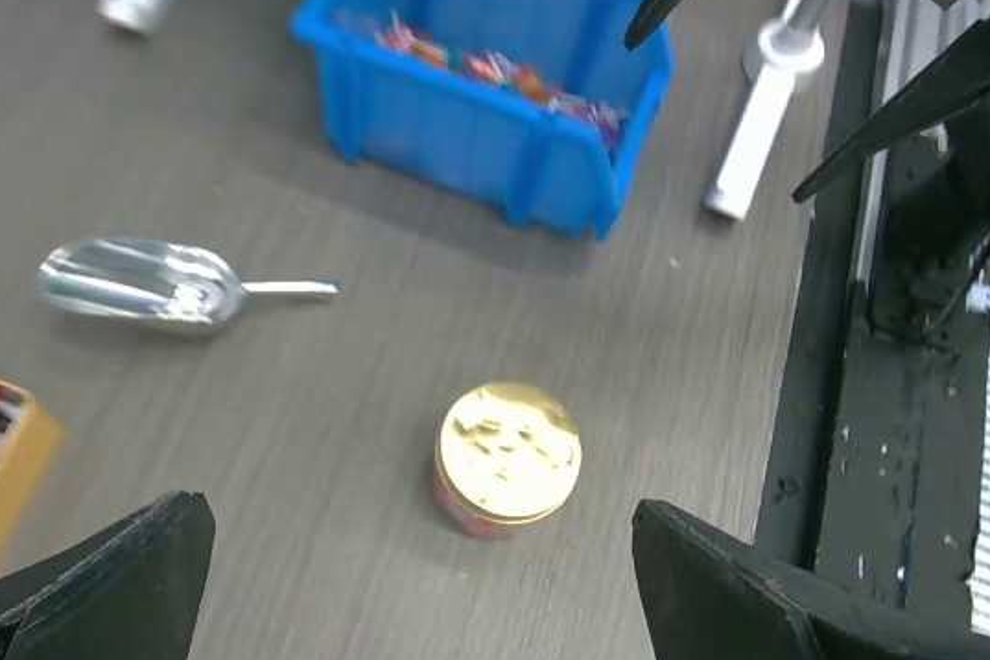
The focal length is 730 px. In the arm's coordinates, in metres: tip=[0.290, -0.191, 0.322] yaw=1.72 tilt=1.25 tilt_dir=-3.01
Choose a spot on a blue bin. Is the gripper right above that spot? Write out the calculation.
Blue bin: at (463, 135)
Where the gripper would land: (399, 637)
Error right in the image: about 0.038 m
Error up in the image: about 0.315 m
Image right, in the arm's axes = (cos(yaw), sin(yaw)) = (cos(1.72), sin(1.72)) = (-0.149, 0.989)
Image up, in the arm's axes = (-sin(yaw), cos(yaw)) = (-0.989, -0.149)
Move = error right * image right + error up * image up = 0.038 * (-0.149, 0.989) + 0.315 * (-0.989, -0.149) = (-0.317, -0.009) m
Goal = tip + move = (0.290, -0.191) + (-0.317, -0.009) = (-0.027, -0.200) m
Length of the move = sqrt((-0.317)^2 + (-0.009)^2) = 0.317 m
Lined up (within 0.02 m)? 0.317 >= 0.02, so no
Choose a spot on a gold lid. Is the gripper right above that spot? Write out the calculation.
Gold lid: at (509, 445)
Where the gripper would land: (399, 637)
Error right in the image: about 0.061 m
Error up in the image: about 0.100 m
Image right, in the arm's axes = (cos(yaw), sin(yaw)) = (cos(1.72), sin(1.72)) = (-0.149, 0.989)
Image up, in the arm's axes = (-sin(yaw), cos(yaw)) = (-0.989, -0.149)
Move = error right * image right + error up * image up = 0.061 * (-0.149, 0.989) + 0.100 * (-0.989, -0.149) = (-0.108, 0.045) m
Goal = tip + move = (0.290, -0.191) + (-0.108, 0.045) = (0.182, -0.146) m
Length of the move = sqrt((-0.108)^2 + 0.045^2) = 0.117 m
Lined up (within 0.02 m)? 0.117 >= 0.02, so no
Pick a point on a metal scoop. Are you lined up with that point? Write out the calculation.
Metal scoop: at (165, 286)
Where the gripper would land: (399, 637)
Error right in the image: about -0.151 m
Error up in the image: about 0.208 m
Image right, in the arm's axes = (cos(yaw), sin(yaw)) = (cos(1.72), sin(1.72)) = (-0.149, 0.989)
Image up, in the arm's axes = (-sin(yaw), cos(yaw)) = (-0.989, -0.149)
Move = error right * image right + error up * image up = -0.151 * (-0.149, 0.989) + 0.208 * (-0.989, -0.149) = (-0.183, -0.180) m
Goal = tip + move = (0.290, -0.191) + (-0.183, -0.180) = (0.107, -0.371) m
Length of the move = sqrt((-0.183)^2 + (-0.180)^2) = 0.257 m
Lined up (within 0.02 m)? 0.257 >= 0.02, so no
